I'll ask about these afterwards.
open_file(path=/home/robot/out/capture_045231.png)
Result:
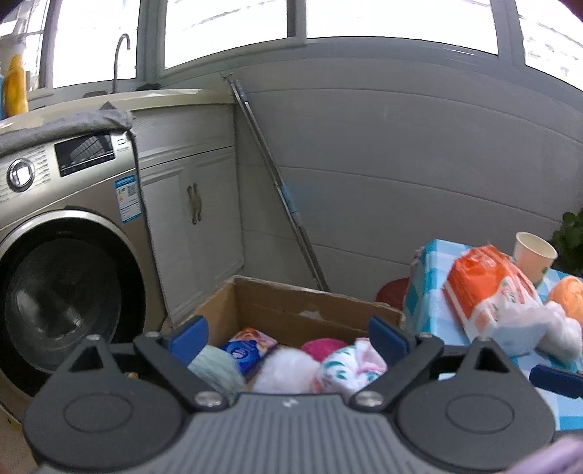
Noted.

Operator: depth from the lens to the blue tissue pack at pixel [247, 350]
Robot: approximately 30.1 cm
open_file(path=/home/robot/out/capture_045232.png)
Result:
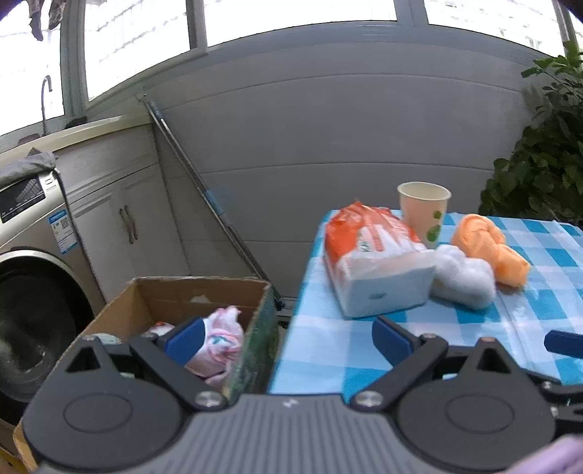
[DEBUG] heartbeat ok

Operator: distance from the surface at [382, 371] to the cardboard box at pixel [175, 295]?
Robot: approximately 27.0 cm
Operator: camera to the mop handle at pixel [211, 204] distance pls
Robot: approximately 95.7 cm
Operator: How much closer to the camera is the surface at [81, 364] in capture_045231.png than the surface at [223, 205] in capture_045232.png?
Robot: 93.8 cm
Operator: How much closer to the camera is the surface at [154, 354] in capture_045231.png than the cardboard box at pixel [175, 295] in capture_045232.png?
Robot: 26.0 cm
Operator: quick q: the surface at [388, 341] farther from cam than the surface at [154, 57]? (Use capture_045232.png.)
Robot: no
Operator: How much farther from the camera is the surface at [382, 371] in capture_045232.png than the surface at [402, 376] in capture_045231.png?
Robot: 12.7 cm
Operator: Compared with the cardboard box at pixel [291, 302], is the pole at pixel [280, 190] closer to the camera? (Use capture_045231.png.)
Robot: no
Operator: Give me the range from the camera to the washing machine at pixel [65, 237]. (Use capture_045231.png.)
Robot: approximately 40.2 cm
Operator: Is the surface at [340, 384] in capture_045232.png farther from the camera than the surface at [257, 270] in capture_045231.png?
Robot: no
